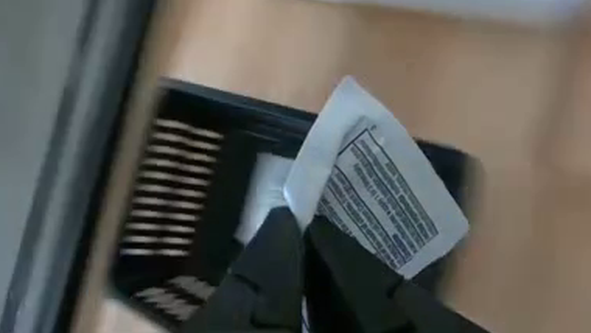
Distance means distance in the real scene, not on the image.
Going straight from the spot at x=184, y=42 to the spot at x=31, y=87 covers 65.2 in.
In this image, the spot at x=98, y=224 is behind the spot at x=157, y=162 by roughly 2.6 in.
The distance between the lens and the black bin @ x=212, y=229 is 11.0 in.
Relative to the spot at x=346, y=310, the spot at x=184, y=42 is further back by 9.2 in.
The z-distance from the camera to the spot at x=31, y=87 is 67.1 in.
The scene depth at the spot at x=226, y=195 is 11.0 in.
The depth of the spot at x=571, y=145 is 8.4 in.
